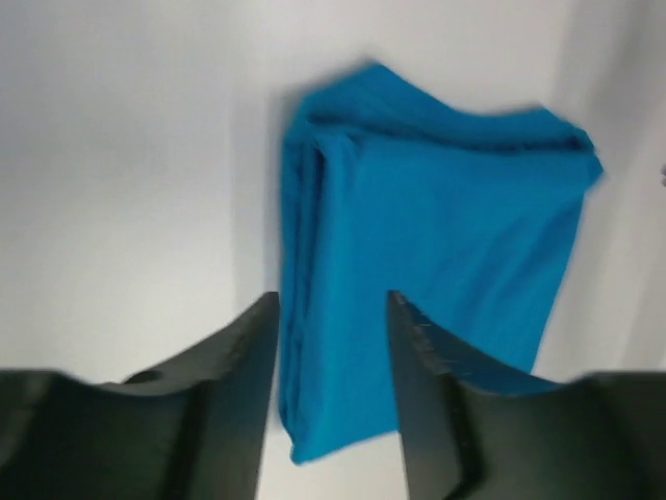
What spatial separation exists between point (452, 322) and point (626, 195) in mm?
223

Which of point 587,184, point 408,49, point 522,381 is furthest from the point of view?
point 587,184

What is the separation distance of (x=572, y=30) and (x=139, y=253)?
0.958 ft

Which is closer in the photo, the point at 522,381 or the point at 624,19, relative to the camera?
the point at 522,381

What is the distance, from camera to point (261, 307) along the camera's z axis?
0.125 m

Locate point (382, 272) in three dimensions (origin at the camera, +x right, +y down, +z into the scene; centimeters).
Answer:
(2.6, 1.2, 22.6)

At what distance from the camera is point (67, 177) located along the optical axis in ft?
0.540

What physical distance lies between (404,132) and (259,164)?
7.9 centimetres

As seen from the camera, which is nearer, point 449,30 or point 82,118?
point 82,118

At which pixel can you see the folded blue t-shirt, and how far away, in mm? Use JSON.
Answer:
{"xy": [437, 218], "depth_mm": 232}

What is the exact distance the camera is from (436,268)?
24.4 cm

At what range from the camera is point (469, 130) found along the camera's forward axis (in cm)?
24.2

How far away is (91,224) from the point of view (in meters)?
0.174

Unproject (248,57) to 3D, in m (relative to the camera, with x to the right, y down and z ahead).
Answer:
(-0.039, -0.086, 0.180)

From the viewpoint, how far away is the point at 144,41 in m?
0.162

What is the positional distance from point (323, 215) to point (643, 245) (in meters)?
0.374

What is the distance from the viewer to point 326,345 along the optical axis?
221 millimetres

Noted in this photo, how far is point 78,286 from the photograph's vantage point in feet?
0.592
